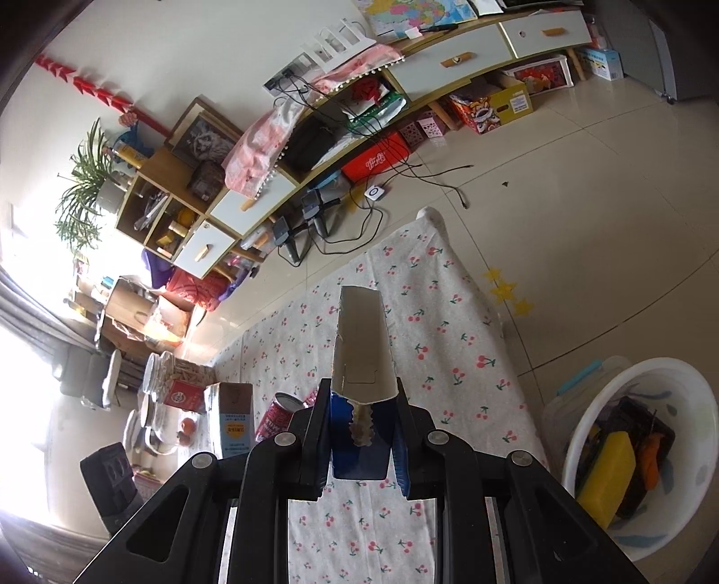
Estimate how far from the lens the point at (465, 108) is. Reply in plain English. Depth: 72.1 centimetres.
Quick one: depth of the carton at (234, 418)? Reply in plain English. 21.5 centimetres, roughly.
How far does the can at (281, 413) lie from the point of view of this shot? Reply in plain English. It's about 29.6 centimetres away.
Please report the distance between the lens and the point at (151, 350). Reply in plain English. 187.1 centimetres or so.
What is the distance between the camera and the point at (230, 488)? Reply in plain English. It's roughly 6.1 centimetres from the lens.
In three-dimensional space, how far apart are the can at (281, 413) and the point at (348, 175)? Reply in plain English. Just about 101.5 centimetres.
Check whether the white plastic basin at (580, 431) lies at a greater depth than the point at (527, 375). Yes or no? No.
what's the real distance the point at (527, 375) to the carton at (234, 418)
Reply in plain English. Approximately 49.8 centimetres.
